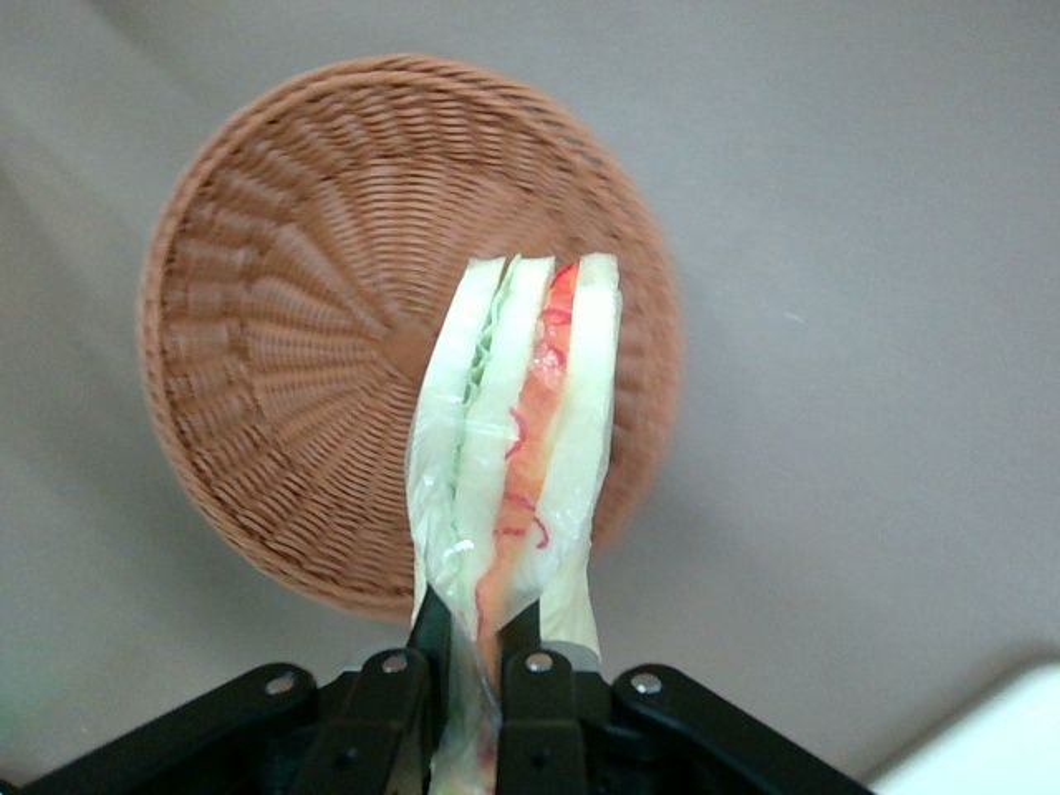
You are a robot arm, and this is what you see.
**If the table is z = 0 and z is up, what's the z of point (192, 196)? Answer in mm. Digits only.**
53

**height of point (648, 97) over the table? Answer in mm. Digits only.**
0

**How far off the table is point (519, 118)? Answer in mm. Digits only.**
57

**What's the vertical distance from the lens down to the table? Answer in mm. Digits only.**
374

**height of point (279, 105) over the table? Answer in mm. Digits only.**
56

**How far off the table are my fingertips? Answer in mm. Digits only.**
224

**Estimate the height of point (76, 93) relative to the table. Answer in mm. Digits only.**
0

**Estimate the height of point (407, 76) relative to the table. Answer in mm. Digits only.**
56

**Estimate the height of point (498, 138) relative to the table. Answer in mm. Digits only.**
34

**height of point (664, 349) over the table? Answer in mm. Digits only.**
54

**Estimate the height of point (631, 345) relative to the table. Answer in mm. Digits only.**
34

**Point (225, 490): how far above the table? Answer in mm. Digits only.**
44

